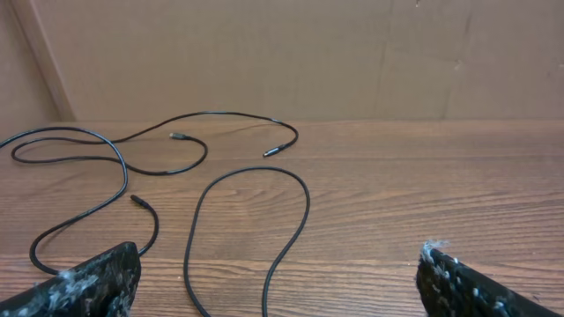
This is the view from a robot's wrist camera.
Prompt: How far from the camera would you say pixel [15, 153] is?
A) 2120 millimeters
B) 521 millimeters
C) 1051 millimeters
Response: B)

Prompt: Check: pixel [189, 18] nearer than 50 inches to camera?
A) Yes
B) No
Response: A)

